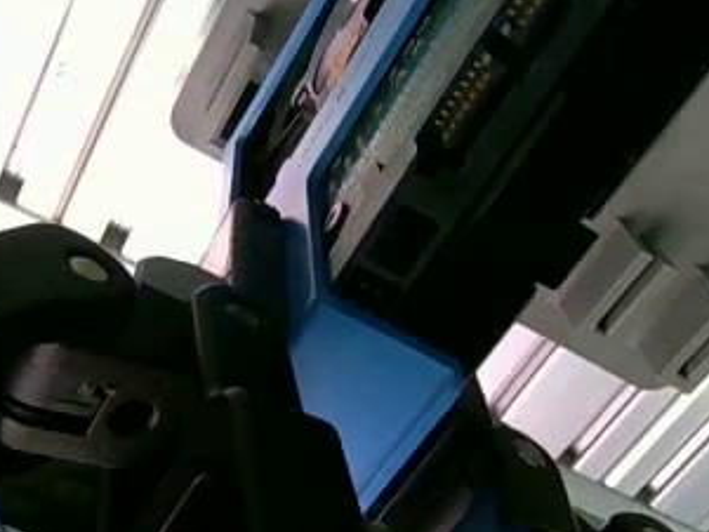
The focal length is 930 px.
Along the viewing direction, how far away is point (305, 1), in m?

0.290 m.

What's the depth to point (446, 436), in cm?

13.4 cm.

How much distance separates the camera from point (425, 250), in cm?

12.6 cm.

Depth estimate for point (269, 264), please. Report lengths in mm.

142 mm.

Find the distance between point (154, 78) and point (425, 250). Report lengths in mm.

203 mm.

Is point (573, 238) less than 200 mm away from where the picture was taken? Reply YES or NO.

YES.

